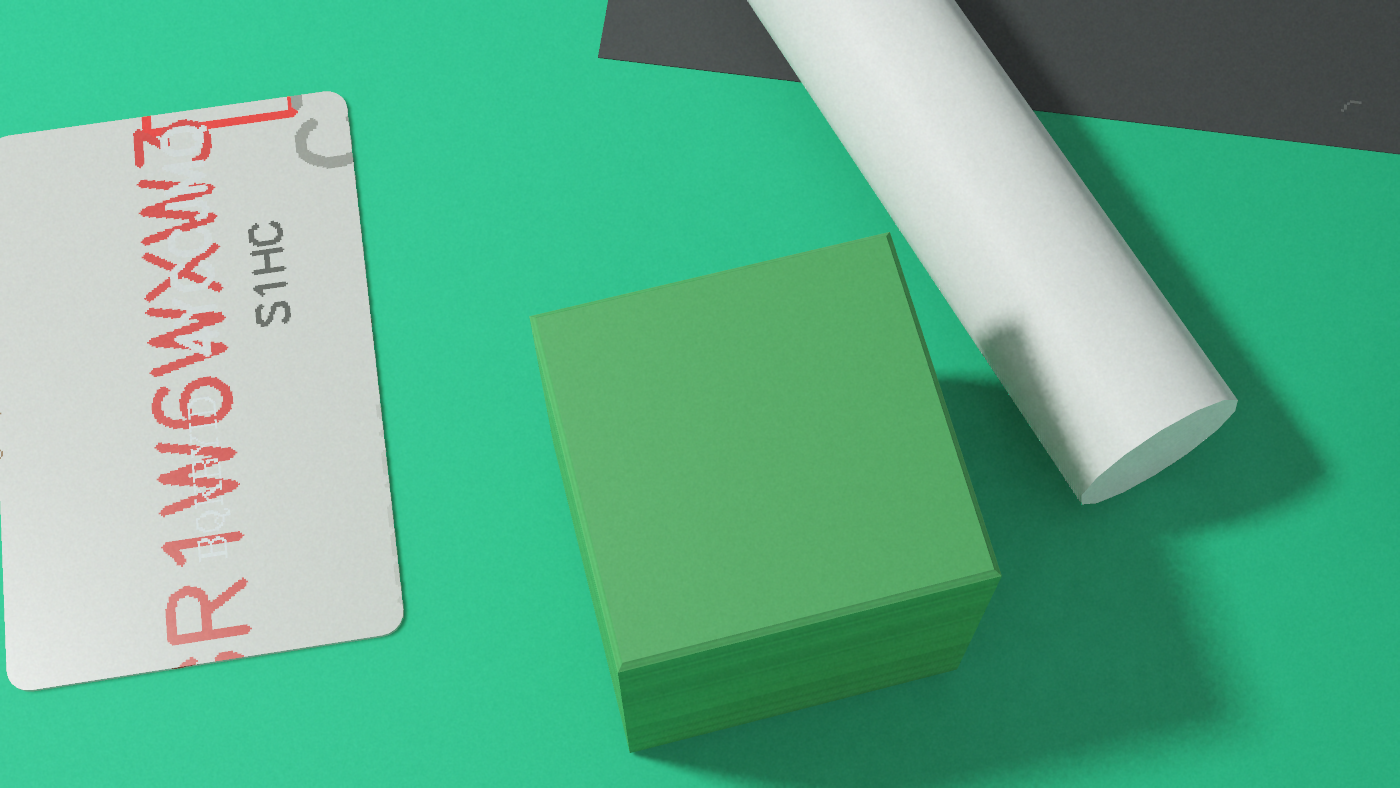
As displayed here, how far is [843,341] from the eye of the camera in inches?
9.70

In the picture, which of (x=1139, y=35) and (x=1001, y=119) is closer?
(x=1001, y=119)

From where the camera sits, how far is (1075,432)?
270 mm

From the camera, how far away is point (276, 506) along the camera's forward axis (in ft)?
0.938

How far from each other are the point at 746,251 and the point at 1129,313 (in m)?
0.060

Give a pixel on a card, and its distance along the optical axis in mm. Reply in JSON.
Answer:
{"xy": [188, 395], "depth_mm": 292}

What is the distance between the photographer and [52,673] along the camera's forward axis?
10.90 inches

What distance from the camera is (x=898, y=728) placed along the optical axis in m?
0.275

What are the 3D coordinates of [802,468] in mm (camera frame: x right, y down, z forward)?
(12, 9, 240)

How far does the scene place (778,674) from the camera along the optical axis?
25.3 cm

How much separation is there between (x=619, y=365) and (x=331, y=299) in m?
0.069

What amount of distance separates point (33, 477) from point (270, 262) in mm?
45

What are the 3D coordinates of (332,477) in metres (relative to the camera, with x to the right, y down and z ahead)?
(-0.052, 0.012, 0.287)

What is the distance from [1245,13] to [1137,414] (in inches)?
3.33

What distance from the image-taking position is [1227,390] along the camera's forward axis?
27.2 centimetres

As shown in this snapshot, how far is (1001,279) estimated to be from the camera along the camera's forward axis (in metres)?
0.275
